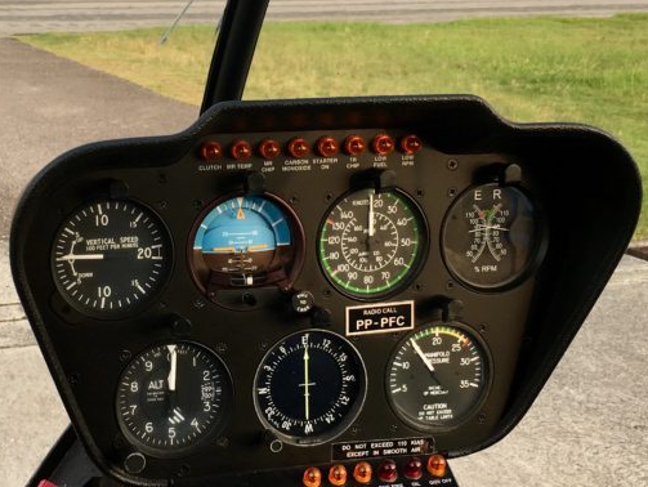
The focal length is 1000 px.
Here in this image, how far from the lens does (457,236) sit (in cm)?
183

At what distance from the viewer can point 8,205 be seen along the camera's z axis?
19.3ft

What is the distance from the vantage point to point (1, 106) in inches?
357

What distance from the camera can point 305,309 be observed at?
1.69 meters

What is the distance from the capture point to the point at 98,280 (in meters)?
1.58

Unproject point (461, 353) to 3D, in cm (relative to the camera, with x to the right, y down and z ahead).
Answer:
(25, 20, 187)

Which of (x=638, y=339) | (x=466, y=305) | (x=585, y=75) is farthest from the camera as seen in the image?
(x=585, y=75)

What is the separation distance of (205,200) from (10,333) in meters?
2.77

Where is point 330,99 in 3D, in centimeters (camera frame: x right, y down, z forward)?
(1, -22, 153)

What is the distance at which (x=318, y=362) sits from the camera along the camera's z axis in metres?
1.75

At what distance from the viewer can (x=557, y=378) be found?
4.05 m

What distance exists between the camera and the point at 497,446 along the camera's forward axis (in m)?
3.53

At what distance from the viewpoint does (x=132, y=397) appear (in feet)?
5.37

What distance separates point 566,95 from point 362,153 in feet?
30.0

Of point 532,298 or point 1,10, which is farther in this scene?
point 1,10

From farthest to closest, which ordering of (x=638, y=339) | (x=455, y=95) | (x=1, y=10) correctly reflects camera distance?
1. (x=1, y=10)
2. (x=638, y=339)
3. (x=455, y=95)

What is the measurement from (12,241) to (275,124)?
1.48 feet

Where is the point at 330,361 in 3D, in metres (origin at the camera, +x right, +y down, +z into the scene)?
(0.01, 0.20, 1.76)

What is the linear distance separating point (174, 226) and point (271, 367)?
30 centimetres

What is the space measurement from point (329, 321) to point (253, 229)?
203mm

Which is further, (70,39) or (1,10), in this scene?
(1,10)

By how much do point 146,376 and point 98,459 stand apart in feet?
0.51

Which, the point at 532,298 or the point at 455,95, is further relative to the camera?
the point at 532,298
